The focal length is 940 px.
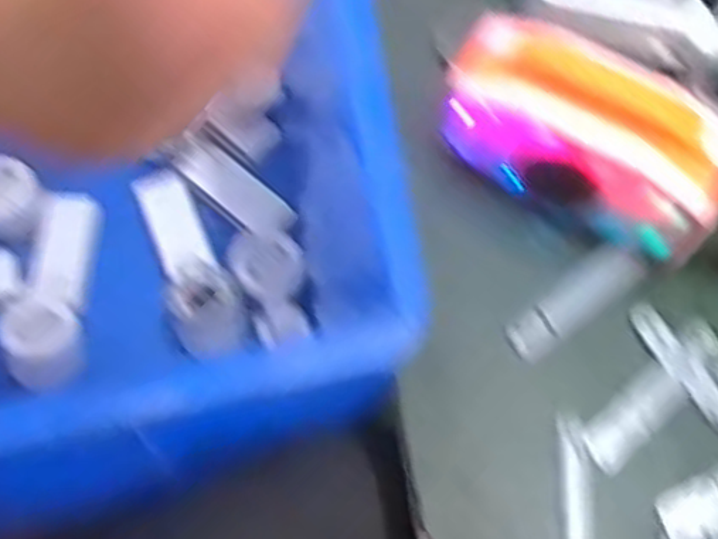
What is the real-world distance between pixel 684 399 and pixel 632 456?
42 mm

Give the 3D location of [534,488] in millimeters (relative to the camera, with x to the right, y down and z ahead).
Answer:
(92, 115, 494)

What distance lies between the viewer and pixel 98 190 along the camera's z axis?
2.577ft

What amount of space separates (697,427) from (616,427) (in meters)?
0.042

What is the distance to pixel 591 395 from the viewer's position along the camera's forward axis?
508 mm

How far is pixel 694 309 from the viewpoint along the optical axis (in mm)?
524

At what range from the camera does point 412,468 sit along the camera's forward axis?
0.493m

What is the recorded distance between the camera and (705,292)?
0.529 metres

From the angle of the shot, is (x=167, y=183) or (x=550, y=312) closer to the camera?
(x=550, y=312)

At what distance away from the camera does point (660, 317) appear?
519mm

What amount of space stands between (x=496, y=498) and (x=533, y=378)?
0.067 metres

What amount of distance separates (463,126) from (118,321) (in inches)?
14.38

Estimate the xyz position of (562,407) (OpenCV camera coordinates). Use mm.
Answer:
(110, 74, 506)

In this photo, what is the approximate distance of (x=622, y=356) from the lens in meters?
0.511

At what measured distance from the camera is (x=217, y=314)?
0.725 meters

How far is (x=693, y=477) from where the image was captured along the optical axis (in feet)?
1.616

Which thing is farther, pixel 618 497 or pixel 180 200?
pixel 180 200

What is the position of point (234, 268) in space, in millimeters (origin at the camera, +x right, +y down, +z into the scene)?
(-101, -1, 759)

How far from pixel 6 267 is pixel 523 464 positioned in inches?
18.68

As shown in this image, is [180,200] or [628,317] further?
[180,200]

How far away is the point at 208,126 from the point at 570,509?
1.476 feet
